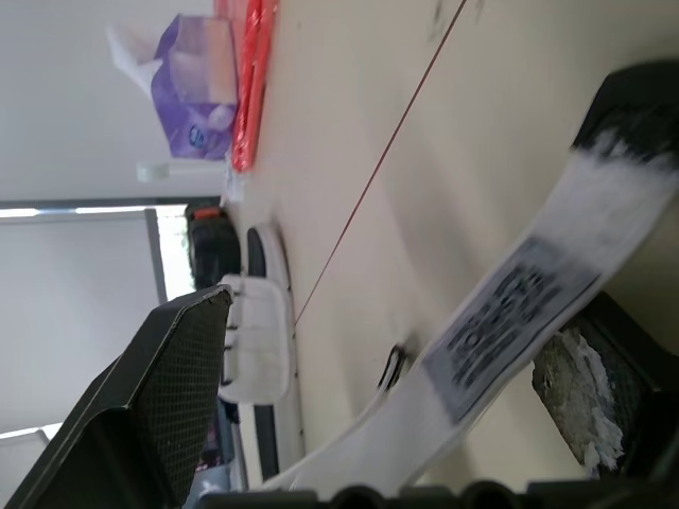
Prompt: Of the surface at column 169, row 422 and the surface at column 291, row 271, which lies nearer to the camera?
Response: The surface at column 169, row 422.

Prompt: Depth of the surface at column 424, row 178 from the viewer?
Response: About 14.8cm.

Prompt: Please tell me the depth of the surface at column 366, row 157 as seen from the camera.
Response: About 19.4cm.

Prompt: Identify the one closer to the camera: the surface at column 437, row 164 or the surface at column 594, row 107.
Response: The surface at column 594, row 107.

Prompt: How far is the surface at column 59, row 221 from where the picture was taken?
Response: About 99.2cm.

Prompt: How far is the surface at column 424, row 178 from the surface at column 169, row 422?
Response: About 11.4cm.

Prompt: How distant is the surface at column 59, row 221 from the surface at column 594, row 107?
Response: About 117.4cm.

